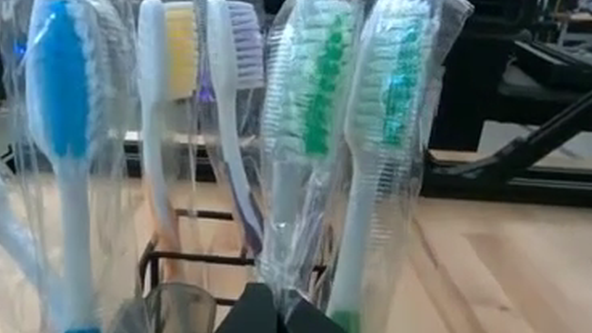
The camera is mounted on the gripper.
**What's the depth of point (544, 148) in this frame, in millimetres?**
Approximately 565 mm

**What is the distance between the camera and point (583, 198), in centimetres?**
Approximately 56.0 cm

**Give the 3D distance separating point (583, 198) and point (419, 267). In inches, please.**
Approximately 10.1 in

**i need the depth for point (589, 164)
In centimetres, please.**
Approximately 61.3 cm

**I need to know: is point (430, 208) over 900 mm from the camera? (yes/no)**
No

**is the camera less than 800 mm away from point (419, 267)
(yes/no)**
Yes

